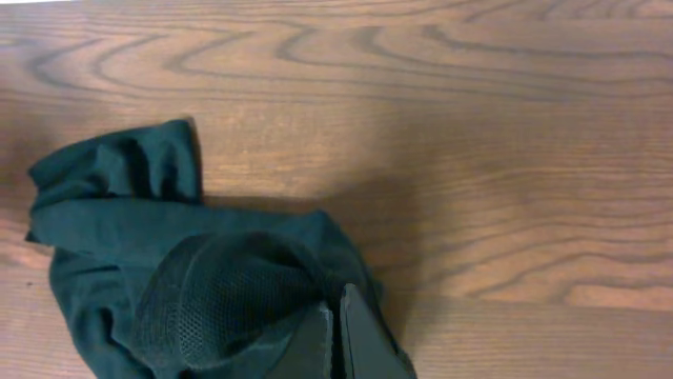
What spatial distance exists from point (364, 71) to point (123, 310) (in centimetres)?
34.5

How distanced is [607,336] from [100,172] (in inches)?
20.06

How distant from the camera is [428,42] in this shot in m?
0.37

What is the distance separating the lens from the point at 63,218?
13.67 inches

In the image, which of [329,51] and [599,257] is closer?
[599,257]

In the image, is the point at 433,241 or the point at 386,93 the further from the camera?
the point at 386,93

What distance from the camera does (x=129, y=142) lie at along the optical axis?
37.9 cm

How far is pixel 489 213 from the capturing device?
0.32 metres

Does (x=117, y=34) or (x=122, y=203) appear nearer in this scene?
(x=122, y=203)

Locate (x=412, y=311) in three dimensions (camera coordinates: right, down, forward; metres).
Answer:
(0.071, 0.110, 0.304)

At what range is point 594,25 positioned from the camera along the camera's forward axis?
1.149 feet

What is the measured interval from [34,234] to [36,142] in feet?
0.39

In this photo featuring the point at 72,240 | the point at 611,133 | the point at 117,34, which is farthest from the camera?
the point at 117,34

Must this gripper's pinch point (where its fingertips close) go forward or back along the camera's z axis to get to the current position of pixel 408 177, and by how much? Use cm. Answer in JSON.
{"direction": "forward", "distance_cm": 24.1}

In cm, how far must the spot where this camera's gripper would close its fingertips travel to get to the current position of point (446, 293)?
24.0

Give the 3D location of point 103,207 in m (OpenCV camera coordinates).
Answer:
(-0.235, 0.021, 0.346)

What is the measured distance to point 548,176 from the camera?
0.32 metres

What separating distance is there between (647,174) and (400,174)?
222mm

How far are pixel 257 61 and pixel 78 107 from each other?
229mm

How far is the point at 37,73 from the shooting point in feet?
1.42

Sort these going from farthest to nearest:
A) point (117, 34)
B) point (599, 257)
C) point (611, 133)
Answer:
point (117, 34)
point (611, 133)
point (599, 257)

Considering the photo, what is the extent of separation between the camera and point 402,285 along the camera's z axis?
311 millimetres

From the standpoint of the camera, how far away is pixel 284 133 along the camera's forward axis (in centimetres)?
36.6

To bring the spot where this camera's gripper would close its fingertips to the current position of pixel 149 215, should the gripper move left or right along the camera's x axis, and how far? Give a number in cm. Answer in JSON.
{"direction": "left", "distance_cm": 18.4}

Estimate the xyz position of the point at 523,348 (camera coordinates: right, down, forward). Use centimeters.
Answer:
(16.0, 13.6, 28.5)

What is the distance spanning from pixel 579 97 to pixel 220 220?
14.73 inches

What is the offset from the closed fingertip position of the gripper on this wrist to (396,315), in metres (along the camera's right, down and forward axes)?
(0.057, 0.079, 0.210)
